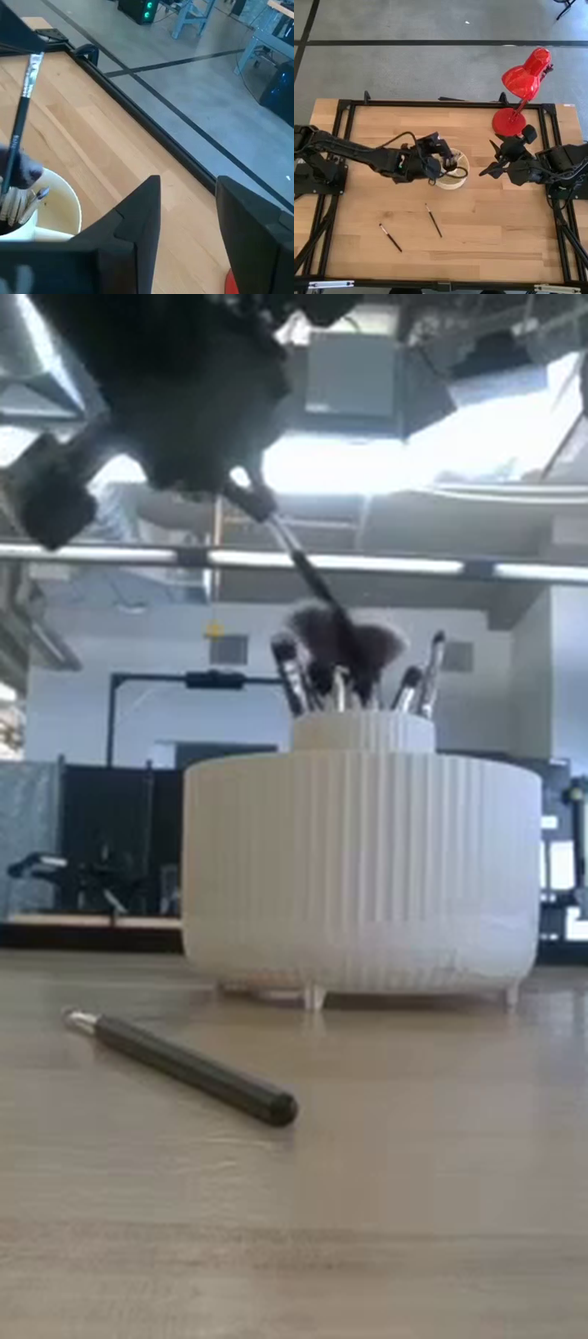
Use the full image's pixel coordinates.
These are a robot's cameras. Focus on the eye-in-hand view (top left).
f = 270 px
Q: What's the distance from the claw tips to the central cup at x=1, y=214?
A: 22.6 centimetres
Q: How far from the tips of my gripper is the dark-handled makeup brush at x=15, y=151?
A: 19.1 centimetres
